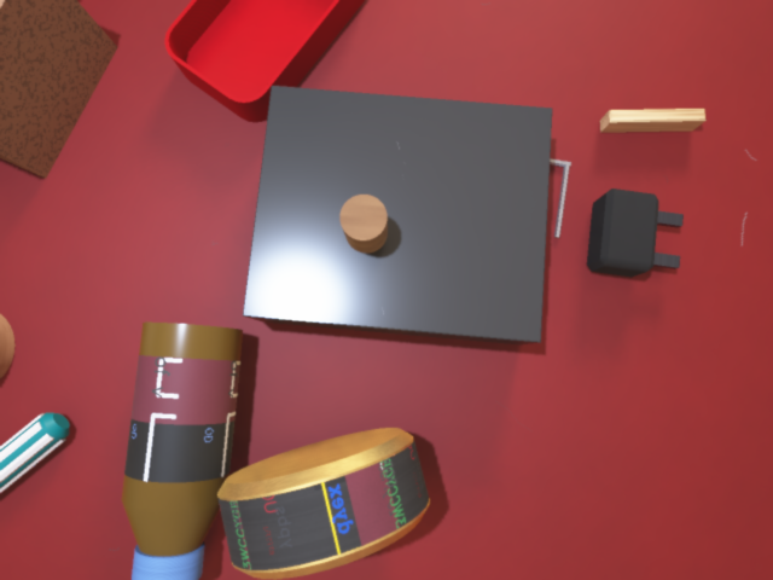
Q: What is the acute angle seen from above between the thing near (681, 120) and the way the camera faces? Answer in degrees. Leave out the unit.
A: 87
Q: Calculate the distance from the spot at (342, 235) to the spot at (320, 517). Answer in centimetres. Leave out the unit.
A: 12.2
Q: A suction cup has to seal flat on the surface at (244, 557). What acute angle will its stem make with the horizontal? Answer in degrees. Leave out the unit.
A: 46
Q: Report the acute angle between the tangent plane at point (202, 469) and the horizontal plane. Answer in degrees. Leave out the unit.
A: 45
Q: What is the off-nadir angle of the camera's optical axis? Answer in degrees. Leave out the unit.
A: 8
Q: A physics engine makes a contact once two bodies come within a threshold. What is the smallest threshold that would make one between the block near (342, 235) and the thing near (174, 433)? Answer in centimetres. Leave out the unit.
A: 0.7
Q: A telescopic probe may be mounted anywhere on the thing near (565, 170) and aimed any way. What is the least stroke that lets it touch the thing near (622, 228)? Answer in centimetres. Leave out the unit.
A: 1.4
